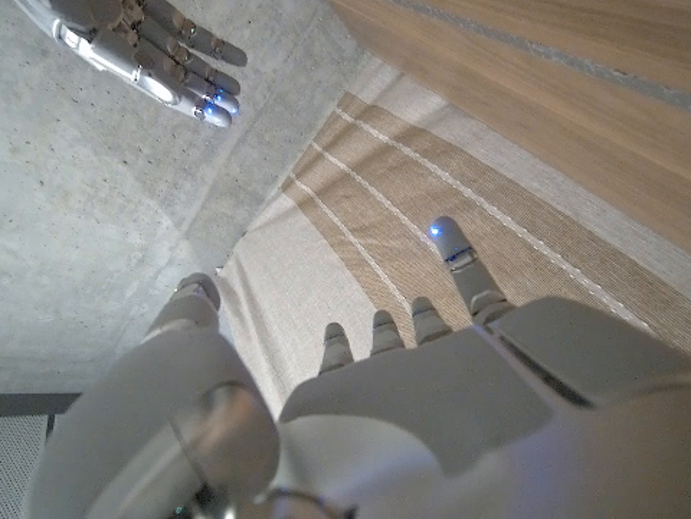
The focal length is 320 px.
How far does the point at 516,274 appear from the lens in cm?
54.1

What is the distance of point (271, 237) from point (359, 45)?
1.858 feet

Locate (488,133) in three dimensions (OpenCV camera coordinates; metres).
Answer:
(0.269, -0.219, 0.640)

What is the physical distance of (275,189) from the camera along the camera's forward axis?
1071mm

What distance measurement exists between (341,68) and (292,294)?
2.025ft

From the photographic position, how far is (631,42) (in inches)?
9.44

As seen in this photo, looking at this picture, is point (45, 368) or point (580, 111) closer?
point (580, 111)

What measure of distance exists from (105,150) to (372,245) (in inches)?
26.70

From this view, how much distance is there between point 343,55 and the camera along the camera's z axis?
36.44 inches

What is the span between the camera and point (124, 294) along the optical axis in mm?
1012

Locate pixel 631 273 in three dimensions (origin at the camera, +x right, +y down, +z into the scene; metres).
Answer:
(0.377, 0.018, 0.458)

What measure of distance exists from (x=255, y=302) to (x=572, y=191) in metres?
0.792

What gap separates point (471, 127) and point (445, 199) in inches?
5.56

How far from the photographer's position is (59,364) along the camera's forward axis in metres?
1.050

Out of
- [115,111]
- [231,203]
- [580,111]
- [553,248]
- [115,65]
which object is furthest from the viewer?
[231,203]

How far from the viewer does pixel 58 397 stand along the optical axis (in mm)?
1124

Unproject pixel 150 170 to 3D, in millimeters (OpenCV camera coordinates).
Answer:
(-524, -217, 823)

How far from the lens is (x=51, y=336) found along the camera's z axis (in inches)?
38.13

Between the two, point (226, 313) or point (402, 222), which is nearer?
point (402, 222)

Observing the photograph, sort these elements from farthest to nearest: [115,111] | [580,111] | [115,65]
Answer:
[115,111]
[580,111]
[115,65]

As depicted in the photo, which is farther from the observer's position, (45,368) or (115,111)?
(45,368)

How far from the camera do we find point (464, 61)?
1.555 ft

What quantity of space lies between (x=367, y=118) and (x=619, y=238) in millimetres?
599
